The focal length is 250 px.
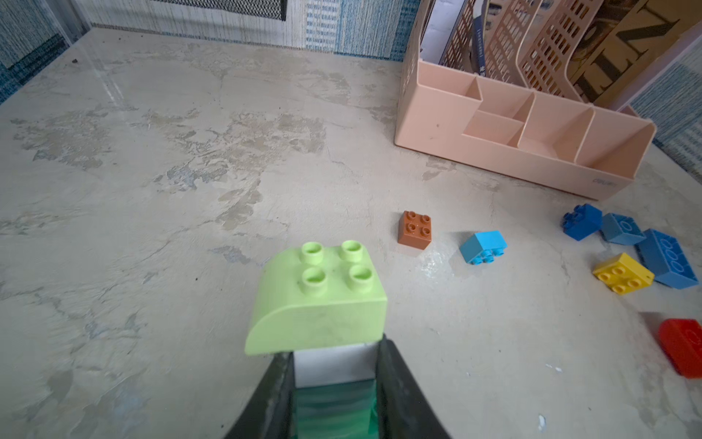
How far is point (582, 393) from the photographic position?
21.1 centimetres

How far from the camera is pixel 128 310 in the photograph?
20.0 cm

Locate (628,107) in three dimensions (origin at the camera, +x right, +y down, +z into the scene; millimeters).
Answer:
(395, -134, 335)

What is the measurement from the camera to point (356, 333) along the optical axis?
8.1cm

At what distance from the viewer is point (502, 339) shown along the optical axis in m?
0.227

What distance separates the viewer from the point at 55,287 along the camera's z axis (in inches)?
7.93

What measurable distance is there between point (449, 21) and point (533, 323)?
1.320 ft

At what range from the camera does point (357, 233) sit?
0.889ft

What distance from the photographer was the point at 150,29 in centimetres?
46.5

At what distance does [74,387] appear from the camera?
169mm

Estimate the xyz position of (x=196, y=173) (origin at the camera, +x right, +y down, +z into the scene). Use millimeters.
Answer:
(-166, -42, 287)

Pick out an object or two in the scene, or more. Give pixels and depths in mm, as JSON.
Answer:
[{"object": "dark green brick", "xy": [335, 406], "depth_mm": 88}, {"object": "cream brick", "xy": [335, 361], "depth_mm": 84}, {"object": "lime brick", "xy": [317, 297], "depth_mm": 77}]

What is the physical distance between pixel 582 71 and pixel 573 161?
0.158m

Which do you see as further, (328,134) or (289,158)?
(328,134)

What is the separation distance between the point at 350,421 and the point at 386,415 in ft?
0.068

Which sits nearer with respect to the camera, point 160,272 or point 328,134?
point 160,272

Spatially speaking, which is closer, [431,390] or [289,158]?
[431,390]

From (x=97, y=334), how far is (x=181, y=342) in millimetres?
62
